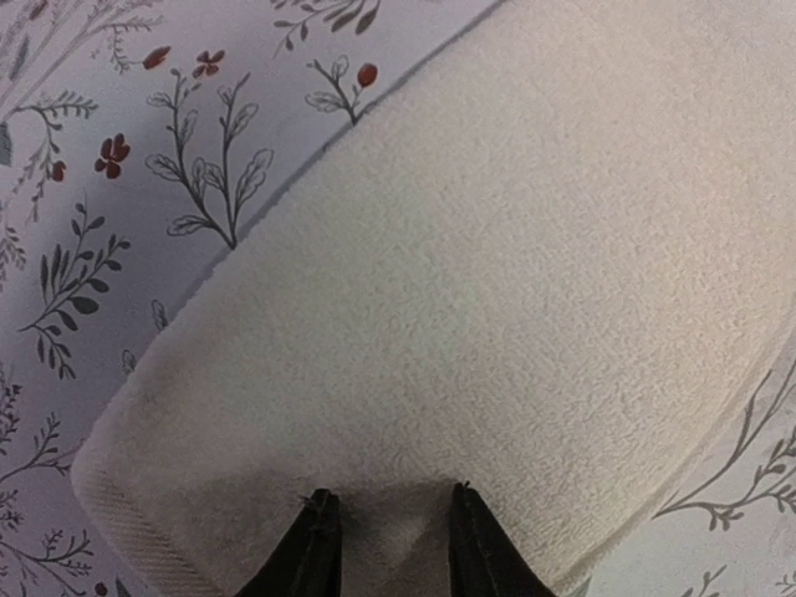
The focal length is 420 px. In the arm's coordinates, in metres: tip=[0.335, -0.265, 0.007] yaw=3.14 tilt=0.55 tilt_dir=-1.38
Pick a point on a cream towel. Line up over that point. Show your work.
Cream towel: at (520, 291)
Where the gripper would land: (395, 507)
Offset right in the picture ≈ 0.029 m
Offset up in the picture ≈ 0.052 m
Picture right, in the arm's axes = (cos(yaw), sin(yaw)) = (cos(3.14), sin(3.14)) = (-1.000, 0.002)
Picture up, in the arm's axes = (-sin(yaw), cos(yaw)) = (-0.002, -1.000)
Move = offset right × picture right + offset up × picture up = 0.029 × (-1.000, 0.002) + 0.052 × (-0.002, -1.000) = (-0.029, -0.052) m
New position = tip + move = (0.335, -0.265) + (-0.029, -0.052) = (0.306, -0.317) m
Length of the move = √((-0.029)² + (-0.052)²) = 0.060 m
Lined up before moving (within 0.02 m)? 0.060 ≥ 0.02, so no
